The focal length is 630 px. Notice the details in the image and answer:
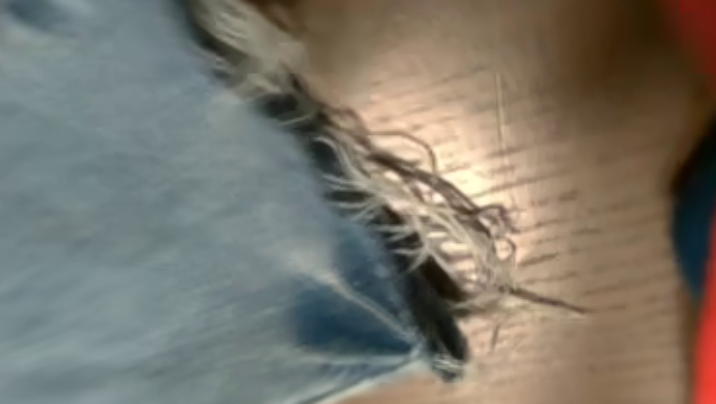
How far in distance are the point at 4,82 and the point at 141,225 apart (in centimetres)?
4.3

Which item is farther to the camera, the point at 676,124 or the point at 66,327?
the point at 66,327

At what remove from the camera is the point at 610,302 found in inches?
5.61

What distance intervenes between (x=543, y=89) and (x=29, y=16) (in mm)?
102

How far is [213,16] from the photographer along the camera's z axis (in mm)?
122

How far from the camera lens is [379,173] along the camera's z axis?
0.13m

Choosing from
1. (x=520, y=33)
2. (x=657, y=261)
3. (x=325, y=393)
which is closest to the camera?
(x=520, y=33)

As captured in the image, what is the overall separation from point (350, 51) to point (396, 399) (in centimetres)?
9.9

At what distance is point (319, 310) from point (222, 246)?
0.03 meters

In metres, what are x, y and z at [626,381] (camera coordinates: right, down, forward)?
(0.068, 0.045, 0.155)

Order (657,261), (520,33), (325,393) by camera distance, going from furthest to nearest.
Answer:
(325,393) > (657,261) > (520,33)

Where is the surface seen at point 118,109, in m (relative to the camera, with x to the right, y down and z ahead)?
(-0.052, -0.020, 0.136)

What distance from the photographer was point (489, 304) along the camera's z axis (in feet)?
0.49

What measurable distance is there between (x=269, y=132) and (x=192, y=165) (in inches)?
0.83

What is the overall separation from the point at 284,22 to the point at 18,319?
0.410 ft

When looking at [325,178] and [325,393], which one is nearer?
[325,178]

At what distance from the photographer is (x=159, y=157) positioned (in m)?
0.14

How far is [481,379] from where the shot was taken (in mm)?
163

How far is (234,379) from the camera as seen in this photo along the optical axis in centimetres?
18.0

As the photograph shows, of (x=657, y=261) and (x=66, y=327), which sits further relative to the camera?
(x=66, y=327)

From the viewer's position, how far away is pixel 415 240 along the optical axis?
142mm

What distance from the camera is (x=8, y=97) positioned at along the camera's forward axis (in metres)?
0.14

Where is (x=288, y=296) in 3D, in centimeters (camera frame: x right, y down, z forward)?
(-1.8, 2.4, 15.9)
